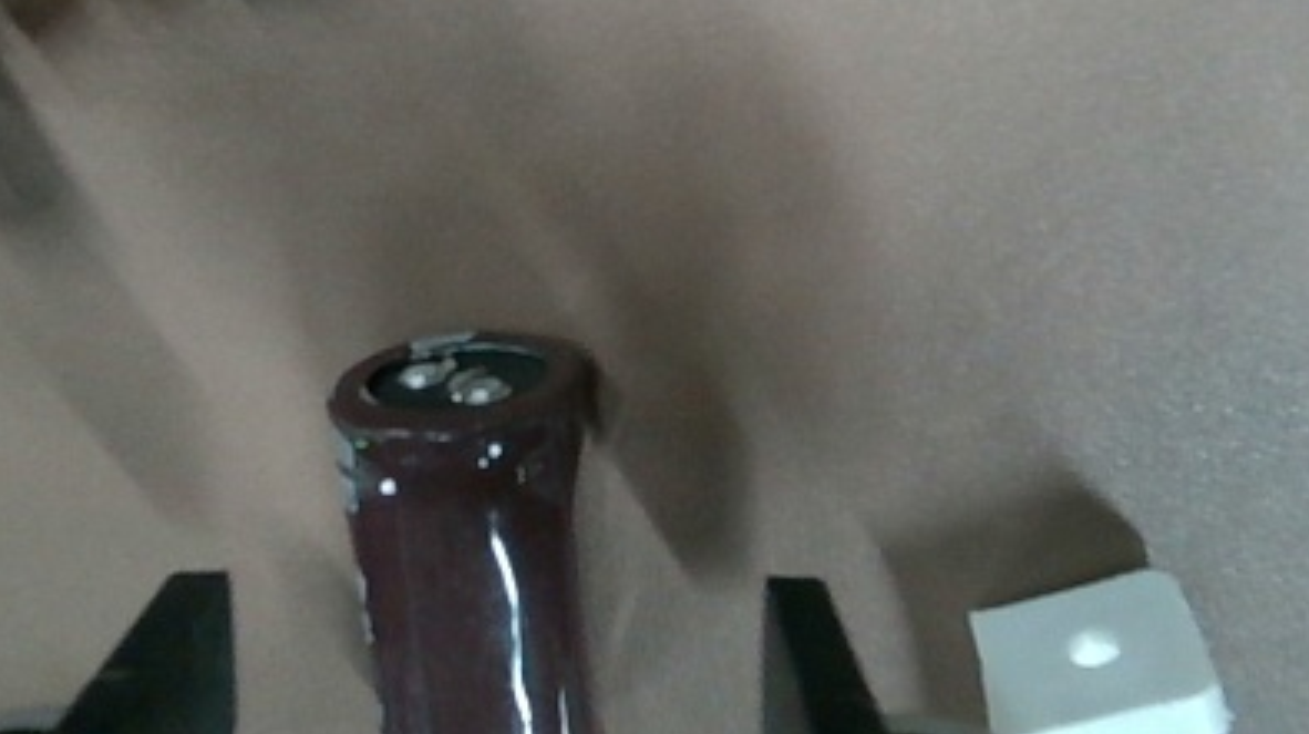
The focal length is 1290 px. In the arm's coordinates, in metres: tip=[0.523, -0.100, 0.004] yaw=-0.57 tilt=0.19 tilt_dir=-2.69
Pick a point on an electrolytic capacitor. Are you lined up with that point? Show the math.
Electrolytic capacitor: at (470, 659)
Going straight down, the gripper lands at: (494, 676)
Error right in the image ≈ 0.001 m
Error up in the image ≈ 0.017 m
Image right, in the arm's axes = (cos(yaw), sin(yaw)) = (cos(-0.57), sin(-0.57)) = (0.842, -0.540)
Image up, in the arm's axes = (-sin(yaw), cos(yaw)) = (0.540, 0.842)
Move = error right * image right + error up * image up = 0.001 * (0.842, -0.540) + 0.017 * (0.540, 0.842) = (0.010, 0.014) m
Goal = tip + move = (0.523, -0.100) + (0.010, 0.014) = (0.533, -0.086) m
Length of the move = sqrt(0.010^2 + 0.014^2) = 0.017 m
Lined up (within 0.02 m)? 0.017 < 0.02, so yes
